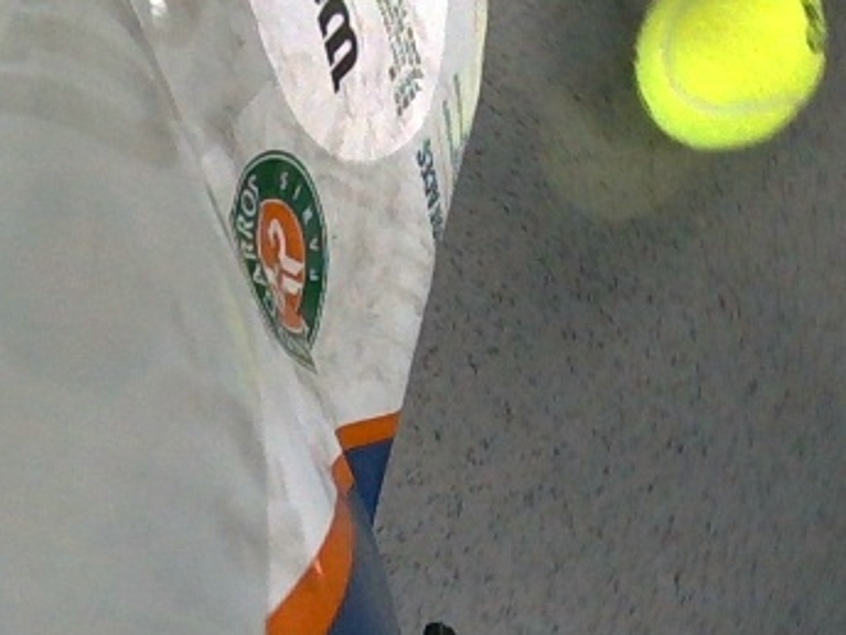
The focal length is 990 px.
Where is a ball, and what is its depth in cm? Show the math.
Pixel: (729, 65)
Endpoints: (638, 50), (825, 50)
Span in pixels = 825 − 638 = 187 px
Real span ≈ 6.5 cm
Depth = focal length × real span / span in pixels = 990 × 6.5 / 187 = 34.4 cm
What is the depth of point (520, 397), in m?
0.363
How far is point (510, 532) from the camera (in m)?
0.352
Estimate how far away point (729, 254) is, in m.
0.407
